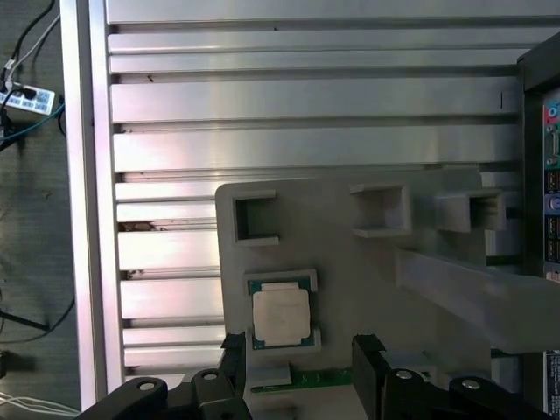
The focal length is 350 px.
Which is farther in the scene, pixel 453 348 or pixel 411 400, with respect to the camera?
pixel 453 348

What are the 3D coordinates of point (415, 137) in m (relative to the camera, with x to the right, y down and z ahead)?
(0.112, -0.063, 0.284)

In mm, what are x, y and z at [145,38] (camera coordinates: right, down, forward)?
(-108, -142, 276)

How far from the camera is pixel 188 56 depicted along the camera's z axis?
0.910 feet

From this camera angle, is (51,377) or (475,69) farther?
(51,377)

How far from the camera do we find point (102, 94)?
0.275 metres

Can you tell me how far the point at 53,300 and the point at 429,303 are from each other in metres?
1.188

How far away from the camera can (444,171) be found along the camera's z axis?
0.280m

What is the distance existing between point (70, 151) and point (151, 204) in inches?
3.02

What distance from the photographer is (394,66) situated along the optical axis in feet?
0.927

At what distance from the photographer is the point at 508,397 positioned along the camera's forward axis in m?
0.094

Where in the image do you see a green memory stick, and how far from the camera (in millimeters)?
(325,379), 266 millimeters

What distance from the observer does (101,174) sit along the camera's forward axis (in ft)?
0.910

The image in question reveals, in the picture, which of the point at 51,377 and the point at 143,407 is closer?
the point at 143,407

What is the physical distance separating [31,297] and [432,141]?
1.265m

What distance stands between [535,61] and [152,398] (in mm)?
323

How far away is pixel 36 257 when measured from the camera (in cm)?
108.8

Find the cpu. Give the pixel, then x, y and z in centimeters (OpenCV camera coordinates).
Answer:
[280,316], at (0.0, 7.8, 26.3)

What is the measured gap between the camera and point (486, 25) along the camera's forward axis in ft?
0.930
